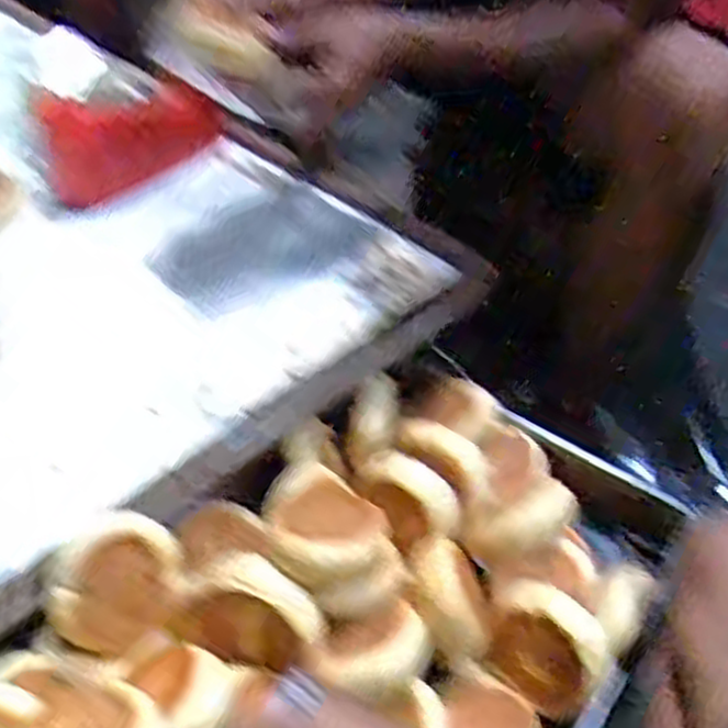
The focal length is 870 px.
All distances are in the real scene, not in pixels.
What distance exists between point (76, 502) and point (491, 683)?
351 millimetres

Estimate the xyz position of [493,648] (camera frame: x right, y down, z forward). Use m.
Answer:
(0.099, 0.217, 0.647)

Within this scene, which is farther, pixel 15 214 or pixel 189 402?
pixel 15 214

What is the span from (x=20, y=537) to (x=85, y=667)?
0.378 feet

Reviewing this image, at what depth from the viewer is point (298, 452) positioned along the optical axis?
75.4cm

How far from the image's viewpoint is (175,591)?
630 mm

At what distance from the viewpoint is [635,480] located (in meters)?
0.777

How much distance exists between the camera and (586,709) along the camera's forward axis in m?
0.616

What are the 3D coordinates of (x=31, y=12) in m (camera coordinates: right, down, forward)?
(-0.535, -0.564, 1.485)

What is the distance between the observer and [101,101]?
0.983m

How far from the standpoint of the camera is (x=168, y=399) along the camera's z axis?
2.450 ft

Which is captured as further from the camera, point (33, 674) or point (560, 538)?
point (560, 538)

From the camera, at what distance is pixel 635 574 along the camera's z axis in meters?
0.642

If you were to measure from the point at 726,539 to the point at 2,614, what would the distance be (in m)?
0.503

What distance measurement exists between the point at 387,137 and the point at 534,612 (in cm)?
52.6

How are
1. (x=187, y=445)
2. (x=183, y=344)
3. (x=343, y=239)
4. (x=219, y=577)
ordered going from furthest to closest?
(x=343, y=239) > (x=183, y=344) > (x=187, y=445) > (x=219, y=577)

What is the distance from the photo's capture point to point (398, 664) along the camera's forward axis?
0.615 metres

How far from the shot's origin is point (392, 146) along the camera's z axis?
36.63 inches

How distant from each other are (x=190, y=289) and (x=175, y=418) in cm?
17.6

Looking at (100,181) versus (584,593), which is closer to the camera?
(584,593)

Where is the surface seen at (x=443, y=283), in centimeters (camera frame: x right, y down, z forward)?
(7.7, -7.7, 84.7)

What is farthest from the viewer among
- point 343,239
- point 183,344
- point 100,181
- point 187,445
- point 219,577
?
point 100,181

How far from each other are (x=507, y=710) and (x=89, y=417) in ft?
1.382
